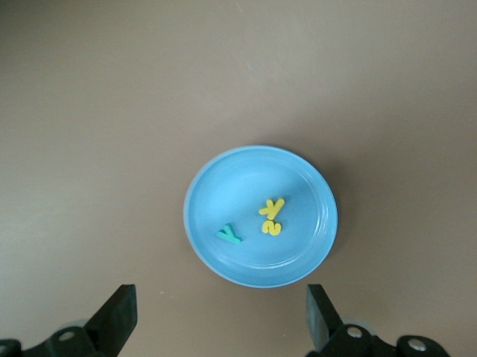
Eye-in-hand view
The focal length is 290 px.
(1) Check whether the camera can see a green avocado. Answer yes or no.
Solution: no
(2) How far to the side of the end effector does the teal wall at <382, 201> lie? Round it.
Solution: There isn't a teal wall in this view.
